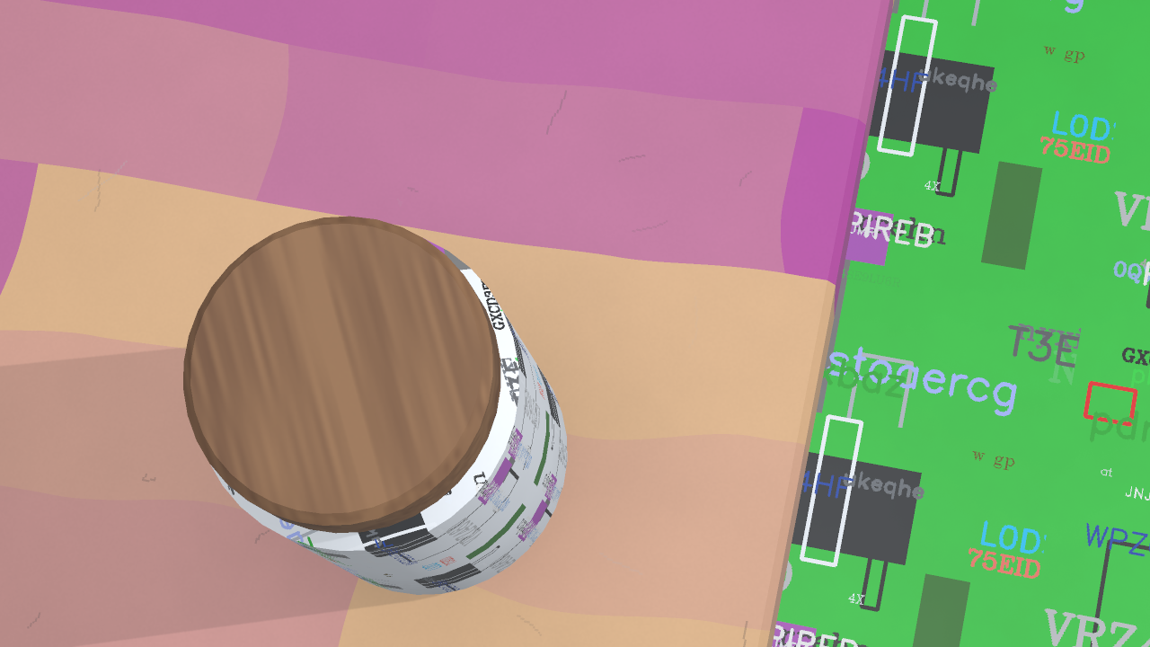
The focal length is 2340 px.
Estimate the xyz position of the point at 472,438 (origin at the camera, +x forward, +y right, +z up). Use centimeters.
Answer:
(44.3, -1.9, -2.2)

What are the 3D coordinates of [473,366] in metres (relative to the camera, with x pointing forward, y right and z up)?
(0.444, -0.019, -0.008)

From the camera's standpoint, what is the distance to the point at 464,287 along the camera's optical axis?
448 millimetres

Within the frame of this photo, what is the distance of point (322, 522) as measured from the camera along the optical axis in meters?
0.442

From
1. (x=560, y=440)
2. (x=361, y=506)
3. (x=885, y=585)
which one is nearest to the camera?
(x=361, y=506)

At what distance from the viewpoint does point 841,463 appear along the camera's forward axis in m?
1.487

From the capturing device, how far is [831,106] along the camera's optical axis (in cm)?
56.1

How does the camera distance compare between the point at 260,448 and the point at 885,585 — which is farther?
the point at 885,585

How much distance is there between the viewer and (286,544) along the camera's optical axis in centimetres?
55.3

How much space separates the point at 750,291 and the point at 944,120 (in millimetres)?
1002

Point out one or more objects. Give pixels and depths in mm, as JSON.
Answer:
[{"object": "jar", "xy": [375, 405], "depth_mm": 444}]

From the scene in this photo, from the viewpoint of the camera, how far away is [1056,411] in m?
1.479

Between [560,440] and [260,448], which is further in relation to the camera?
[560,440]

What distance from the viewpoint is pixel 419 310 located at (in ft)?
1.468

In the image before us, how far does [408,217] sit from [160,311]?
0.212ft

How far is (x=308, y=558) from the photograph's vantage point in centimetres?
55.2

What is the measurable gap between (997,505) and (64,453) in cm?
99.0
